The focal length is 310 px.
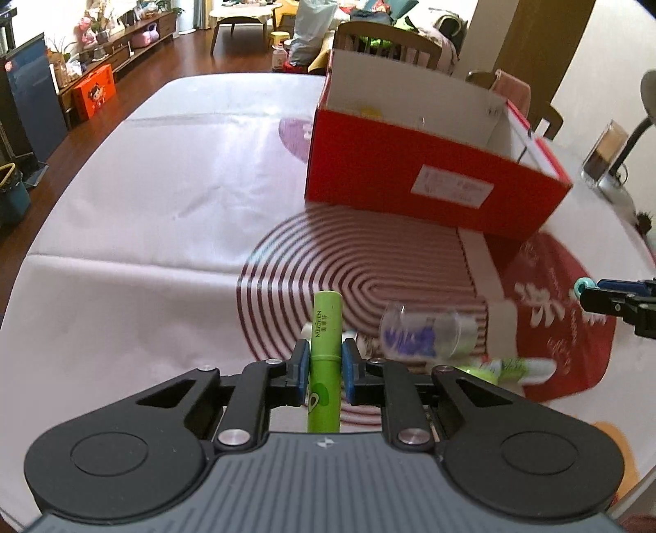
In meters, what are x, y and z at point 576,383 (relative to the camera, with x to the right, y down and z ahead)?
(0.270, 0.118, 0.229)

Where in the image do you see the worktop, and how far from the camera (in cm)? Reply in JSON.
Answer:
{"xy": [135, 230], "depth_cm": 26.2}

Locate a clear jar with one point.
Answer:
(427, 332)

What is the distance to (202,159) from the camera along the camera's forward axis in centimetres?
33.3

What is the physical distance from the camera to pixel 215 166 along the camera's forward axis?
0.327 metres

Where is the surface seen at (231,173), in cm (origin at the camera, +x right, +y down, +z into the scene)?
(-10.5, -11.3, 32.3)

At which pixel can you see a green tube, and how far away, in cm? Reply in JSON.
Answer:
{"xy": [326, 349], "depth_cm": 13.5}

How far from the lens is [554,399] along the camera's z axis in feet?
0.717

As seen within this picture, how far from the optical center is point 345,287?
0.258 meters

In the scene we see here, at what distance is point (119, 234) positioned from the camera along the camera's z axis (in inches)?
10.08

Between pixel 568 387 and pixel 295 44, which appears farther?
pixel 295 44

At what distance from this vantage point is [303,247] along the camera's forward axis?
27.7 centimetres

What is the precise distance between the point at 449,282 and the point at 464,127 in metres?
0.292

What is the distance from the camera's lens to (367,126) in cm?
22.7

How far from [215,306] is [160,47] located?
430.1 centimetres

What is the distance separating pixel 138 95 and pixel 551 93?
135.35 inches

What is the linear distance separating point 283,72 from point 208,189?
8.509ft

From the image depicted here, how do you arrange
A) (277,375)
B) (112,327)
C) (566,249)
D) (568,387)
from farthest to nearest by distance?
(566,249)
(568,387)
(112,327)
(277,375)

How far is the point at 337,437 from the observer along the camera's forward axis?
6.0 cm

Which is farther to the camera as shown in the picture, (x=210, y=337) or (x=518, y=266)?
(x=518, y=266)
